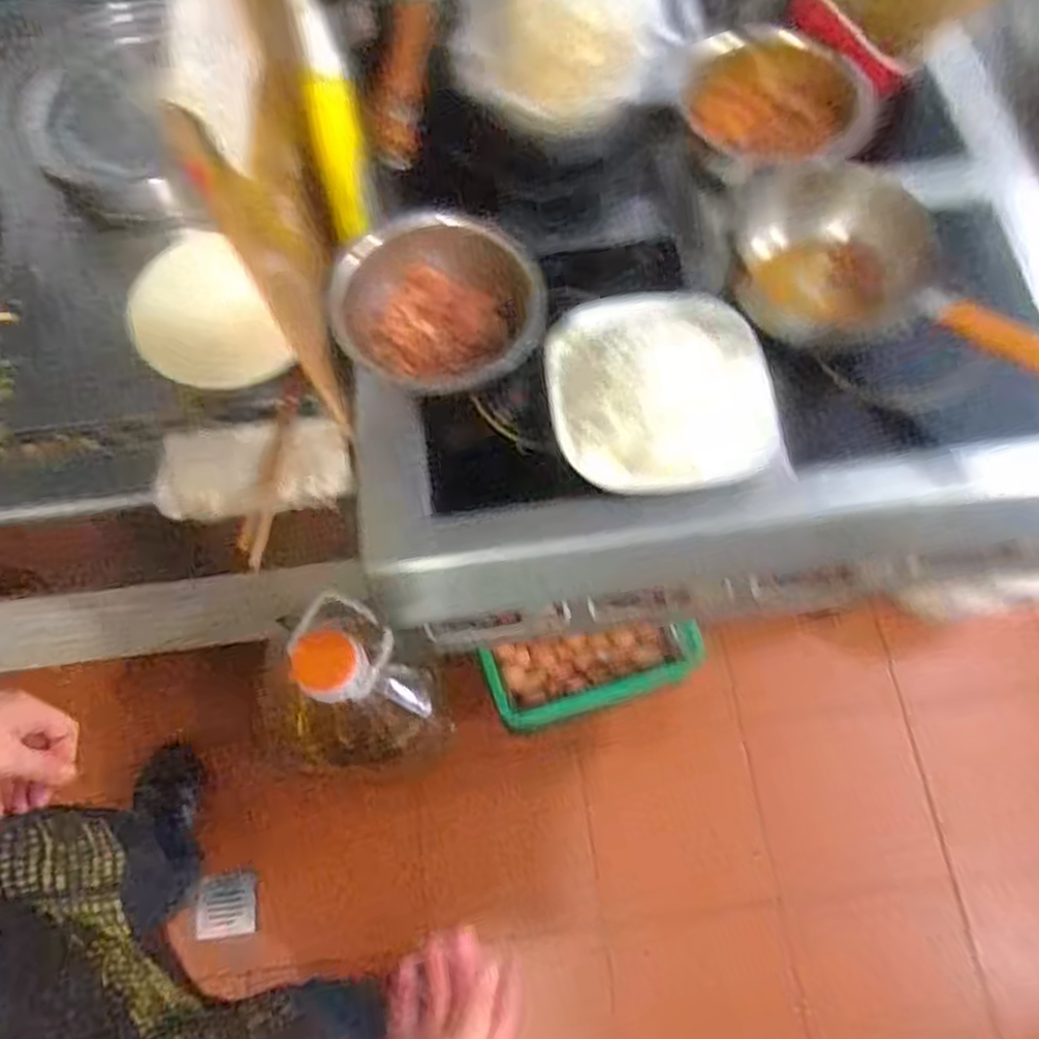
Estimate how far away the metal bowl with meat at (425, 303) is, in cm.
79.9
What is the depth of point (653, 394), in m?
0.746
